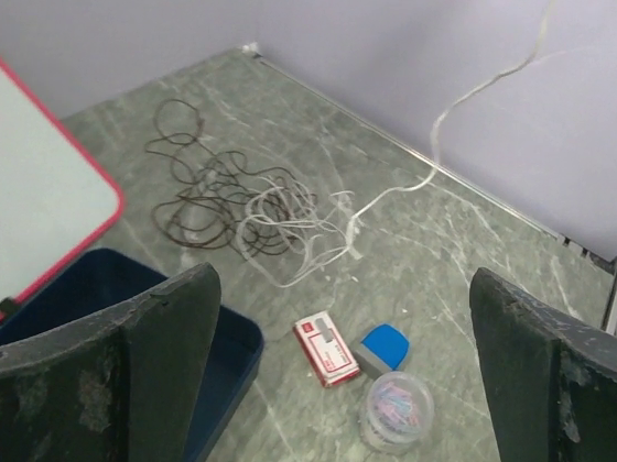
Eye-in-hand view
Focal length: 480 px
For alignment with the whiteboard located at (8, 200), the direction of travel is left.
For alignment with the navy tray located at (105, 278), the direction of travel is left.
For alignment with the red-and-white box located at (329, 355), the direction of travel is left.
Projected onto the approach axis, the distance from the fingertips to the red-and-white box located at (329, 355) comes to 10.9 centimetres.
Measured along the approach axis, the fingertips are short of the whiteboard located at (8, 200) by 19.0 centimetres.
